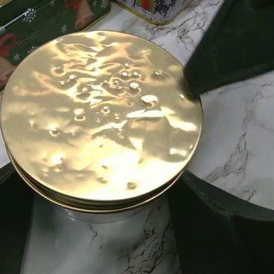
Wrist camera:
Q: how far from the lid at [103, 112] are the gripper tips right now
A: 62 mm
